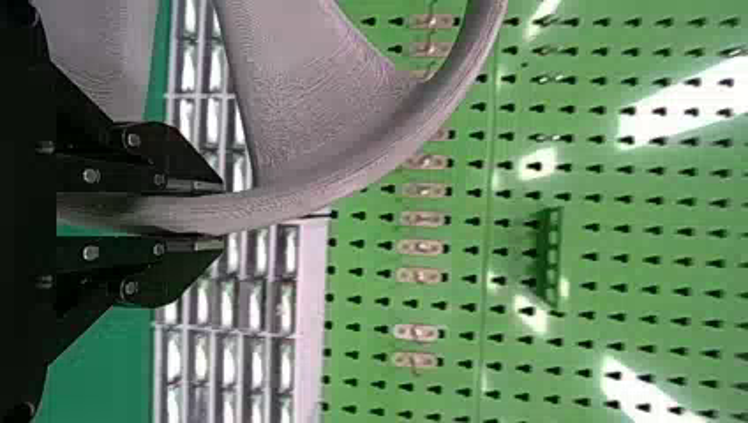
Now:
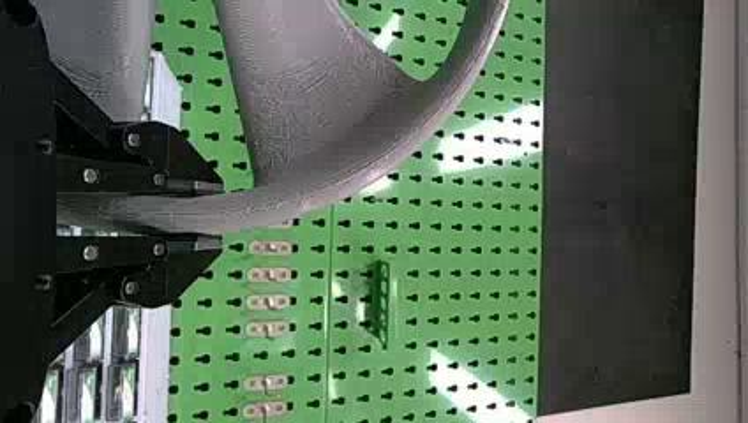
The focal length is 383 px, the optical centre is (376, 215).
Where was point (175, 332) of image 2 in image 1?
[331, 270]
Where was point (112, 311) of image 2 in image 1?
[274, 231]
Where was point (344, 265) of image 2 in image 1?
[505, 212]
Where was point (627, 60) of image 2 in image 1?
out of view
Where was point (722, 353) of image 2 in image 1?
out of view
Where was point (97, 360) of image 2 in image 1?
[263, 276]
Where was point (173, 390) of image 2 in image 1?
[328, 325]
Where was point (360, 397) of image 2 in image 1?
[520, 367]
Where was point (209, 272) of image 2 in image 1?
[362, 214]
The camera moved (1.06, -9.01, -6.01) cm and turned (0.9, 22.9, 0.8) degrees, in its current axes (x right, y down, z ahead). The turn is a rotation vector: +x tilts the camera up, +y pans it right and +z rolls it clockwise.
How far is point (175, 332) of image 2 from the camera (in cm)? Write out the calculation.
Same point in image 1: (331, 270)
Lens distortion: small
Without the rotation = (331, 270) rotated by (-0.9, -22.9, -0.8) degrees = (159, 286)
Shift in y = 286 - 332 = -46 px
Pixels from centre = 286 - 215 = 71 px
Depth = (focal length × move down - pixels from centre × move ahead) / shift = (383 × (-9.01) - 71 × (-6.01)) / (-46) = (-3450.83 - (-426.71)) / (-46) = -3024.12 / (-46) = 65.7 cm
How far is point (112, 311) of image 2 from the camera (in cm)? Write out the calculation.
Same point in image 1: (274, 231)
Lens distortion: small
Without the rotation = (274, 231) rotated by (-0.9, -22.9, -0.8) degrees = (79, 244)
Shift in y = 244 - 311 = -67 px
Pixels from centre = 244 - 215 = 29 px
Depth = (focal length × move down - pixels from centre × move ahead) / shift = (383 × (-9.01) - 29 × (-6.01)) / (-67) = (-3450.83 - (-174.29)) / (-67) = -3276.54 / (-67) = 48.9 cm
